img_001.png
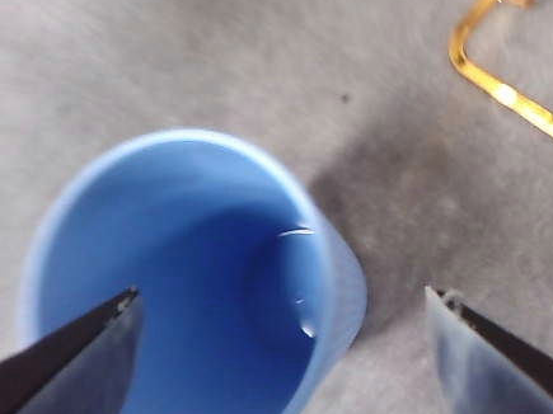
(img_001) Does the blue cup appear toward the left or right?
Left
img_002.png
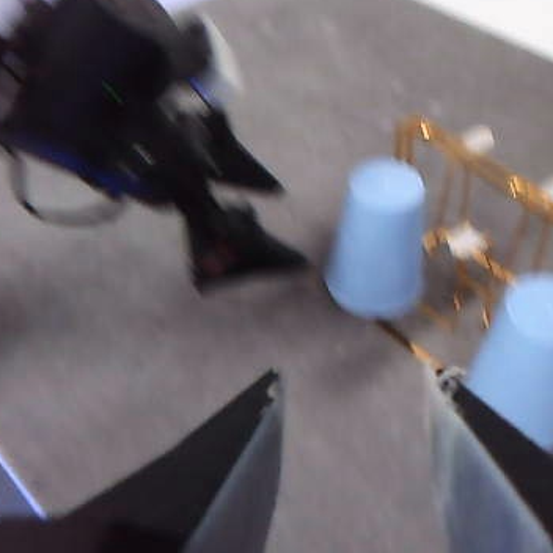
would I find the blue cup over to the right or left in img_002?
Right
